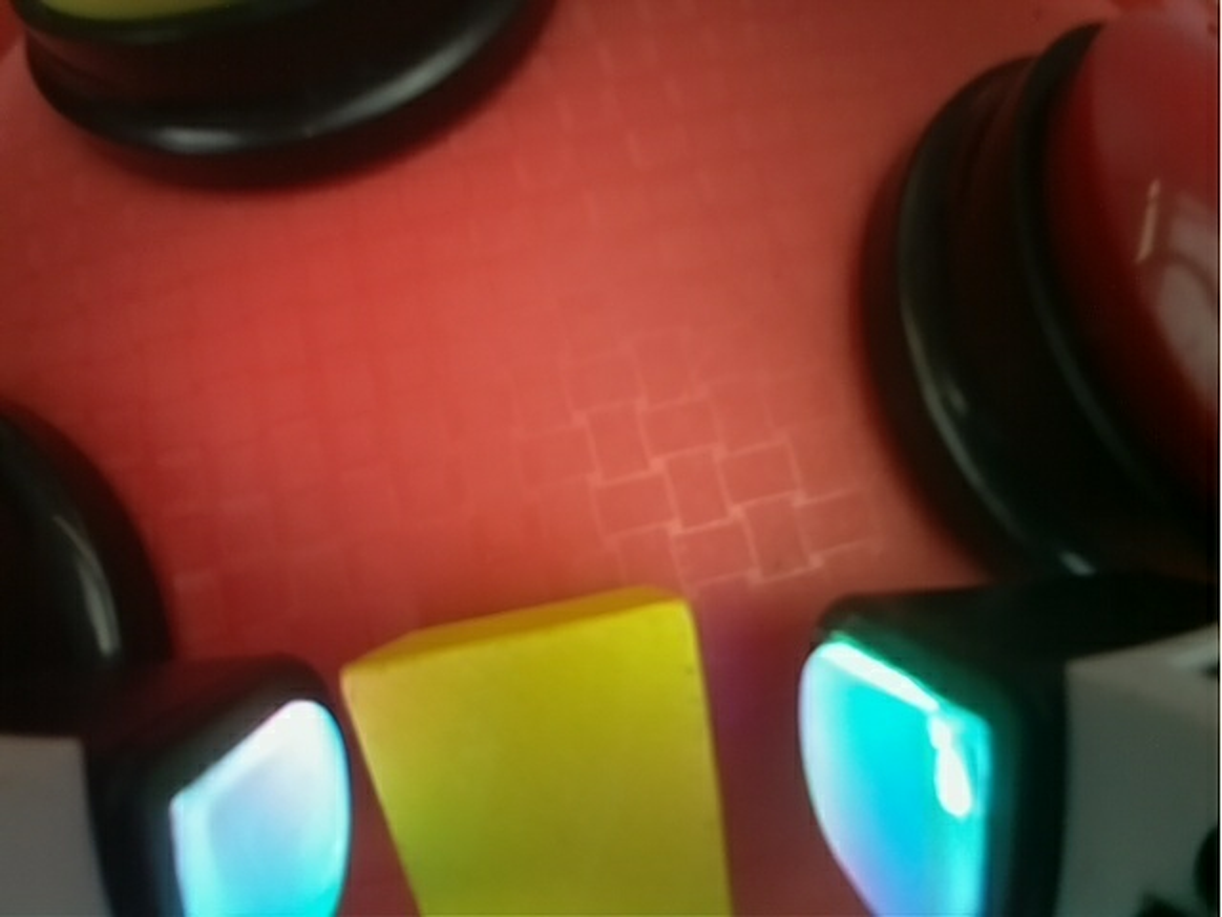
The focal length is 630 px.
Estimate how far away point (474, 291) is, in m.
0.084
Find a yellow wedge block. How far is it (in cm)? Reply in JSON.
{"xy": [537, 744], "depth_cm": 5.2}
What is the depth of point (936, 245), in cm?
7.1
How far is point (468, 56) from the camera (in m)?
0.078
